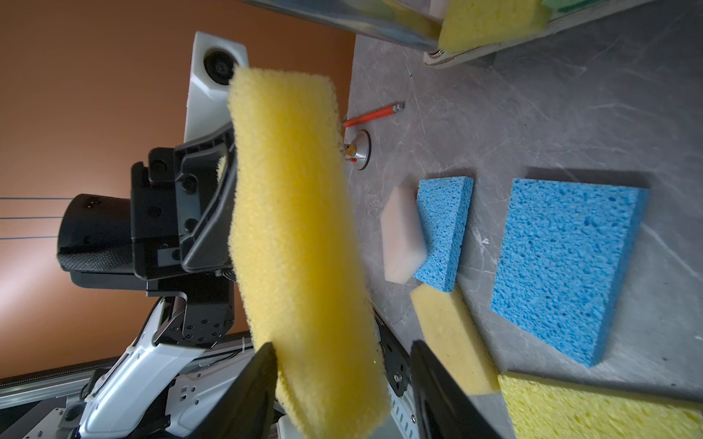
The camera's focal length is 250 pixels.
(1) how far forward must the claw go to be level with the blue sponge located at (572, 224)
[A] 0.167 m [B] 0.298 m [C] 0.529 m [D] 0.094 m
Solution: [D] 0.094 m
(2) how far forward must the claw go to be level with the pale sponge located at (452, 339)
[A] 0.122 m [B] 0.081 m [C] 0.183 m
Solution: [A] 0.122 m
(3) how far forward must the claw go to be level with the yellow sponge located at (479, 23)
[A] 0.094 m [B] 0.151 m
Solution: [B] 0.151 m
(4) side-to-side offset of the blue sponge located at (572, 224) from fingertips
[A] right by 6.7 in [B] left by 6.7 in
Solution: [A] right by 6.7 in
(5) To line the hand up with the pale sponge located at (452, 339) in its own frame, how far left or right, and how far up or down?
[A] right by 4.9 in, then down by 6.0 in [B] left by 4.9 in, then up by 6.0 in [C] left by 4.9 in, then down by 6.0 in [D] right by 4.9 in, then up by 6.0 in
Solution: [A] right by 4.9 in, then down by 6.0 in
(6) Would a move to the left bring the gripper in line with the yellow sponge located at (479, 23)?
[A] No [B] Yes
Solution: [A] No
